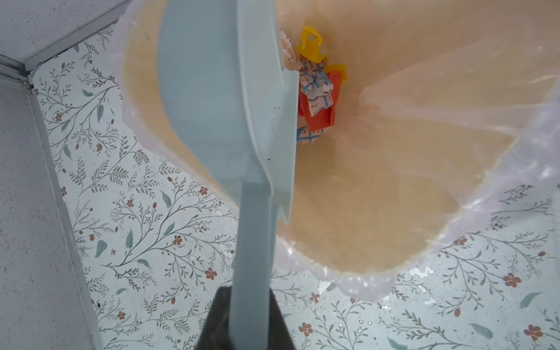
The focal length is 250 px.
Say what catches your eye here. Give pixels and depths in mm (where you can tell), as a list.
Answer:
- pale blue dustpan (216,88)
- paper scraps (316,92): 304 mm
- clear liner (412,95)

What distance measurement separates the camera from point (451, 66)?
16.0 cm

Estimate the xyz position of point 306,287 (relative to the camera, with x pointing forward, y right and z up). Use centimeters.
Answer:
(40.7, 3.5, -15.7)

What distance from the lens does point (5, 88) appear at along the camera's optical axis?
16.93 inches

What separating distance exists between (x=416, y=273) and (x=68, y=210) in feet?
1.918

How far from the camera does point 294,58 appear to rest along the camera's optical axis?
1.054 feet

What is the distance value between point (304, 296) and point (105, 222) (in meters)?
0.359

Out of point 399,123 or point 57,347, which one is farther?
point 57,347

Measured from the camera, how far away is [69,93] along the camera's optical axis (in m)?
0.422

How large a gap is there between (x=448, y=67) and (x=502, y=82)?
30 mm

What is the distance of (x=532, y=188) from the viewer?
39.0 cm

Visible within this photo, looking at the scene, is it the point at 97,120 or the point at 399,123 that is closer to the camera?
the point at 399,123

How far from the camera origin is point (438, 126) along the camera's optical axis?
0.484 feet

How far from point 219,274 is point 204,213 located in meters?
0.094

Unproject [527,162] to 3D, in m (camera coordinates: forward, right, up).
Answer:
(0.130, 0.108, 0.006)

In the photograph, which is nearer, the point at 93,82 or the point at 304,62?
the point at 304,62

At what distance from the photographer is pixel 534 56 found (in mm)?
135

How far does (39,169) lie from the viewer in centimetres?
45.9
